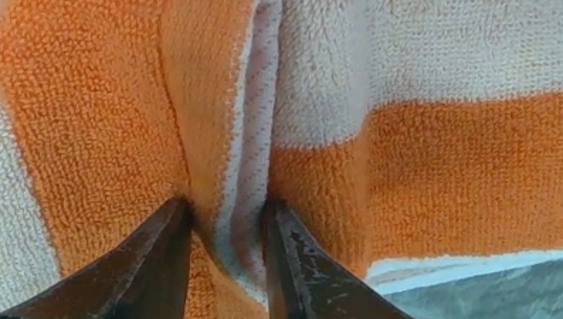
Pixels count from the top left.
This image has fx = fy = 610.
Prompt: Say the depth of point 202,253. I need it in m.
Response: About 0.157 m

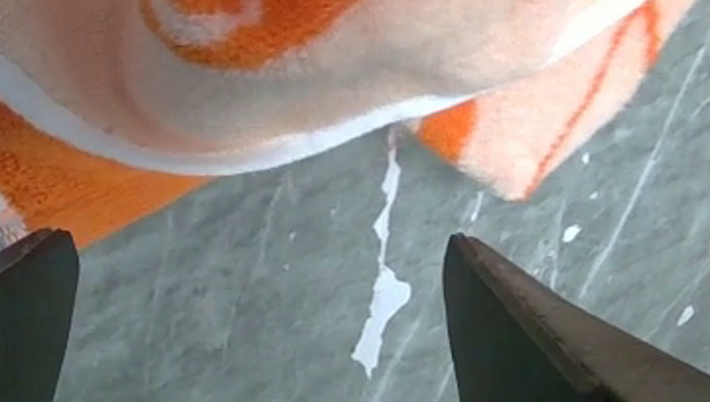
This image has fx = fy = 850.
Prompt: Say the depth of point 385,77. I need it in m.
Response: About 0.157 m

